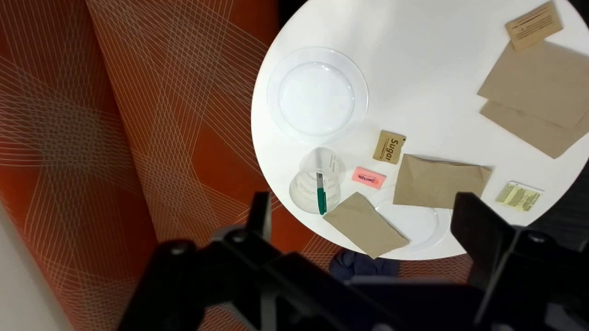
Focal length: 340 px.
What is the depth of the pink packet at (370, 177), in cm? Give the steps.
Real size ≈ 6.2 cm
Endpoints: (354, 172), (382, 182)
Apparent size = √((382 − 354)² + (182 − 172)²) = 30 px
Distance = focal length × real size / apparent size = 340 × 6.2 / 30 = 70.3 cm
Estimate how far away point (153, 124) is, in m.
1.107
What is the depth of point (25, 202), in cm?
93.8
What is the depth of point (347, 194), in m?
0.724
